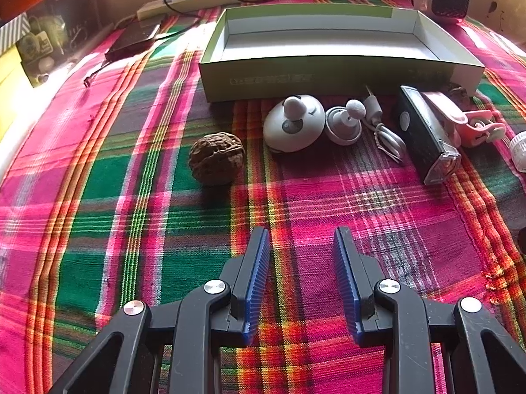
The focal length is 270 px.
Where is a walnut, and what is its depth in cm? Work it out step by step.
Position in the image: (217, 158)
Edge pixels: (216, 132), (216, 186)
Size in pixels = 186 − 132 = 54 px
Real size ≈ 2.9 cm
Distance = focal length × real size / size in pixels = 270 × 2.9 / 54 = 14.5 cm
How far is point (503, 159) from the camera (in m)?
0.165
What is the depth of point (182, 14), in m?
0.392
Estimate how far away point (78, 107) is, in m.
0.213
